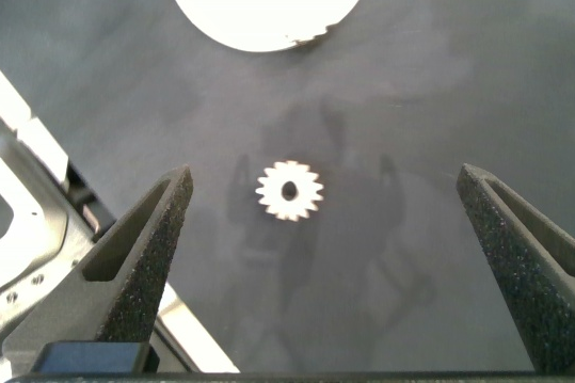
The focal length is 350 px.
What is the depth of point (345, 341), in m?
0.284
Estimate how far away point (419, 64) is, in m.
0.238
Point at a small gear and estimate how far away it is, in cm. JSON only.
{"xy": [289, 189], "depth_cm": 24.4}
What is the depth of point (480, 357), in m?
0.278
